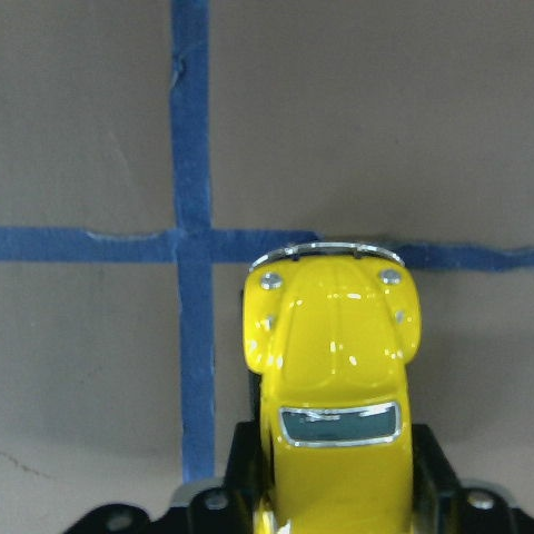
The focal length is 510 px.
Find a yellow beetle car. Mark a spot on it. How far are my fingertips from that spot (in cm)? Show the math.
Where the fingertips would meet: at (332, 453), depth: about 16.0 cm
Yellow beetle car: at (332, 316), depth: about 13.0 cm
Forward = object depth - fingertip depth = 13.0 - 16.0 = -3.0 cm
Right of the fingertips: about -0.2 cm
Down from the fingertips: about -4.6 cm
Straight-line distance = sqrt(forward^2 + right^2 + down^2) = sqrt((-3.0)^2 + (-0.2)^2 + (-4.6)^2) = 5.5 cm
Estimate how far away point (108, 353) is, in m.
0.15
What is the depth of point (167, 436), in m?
0.16
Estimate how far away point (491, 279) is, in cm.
15.8
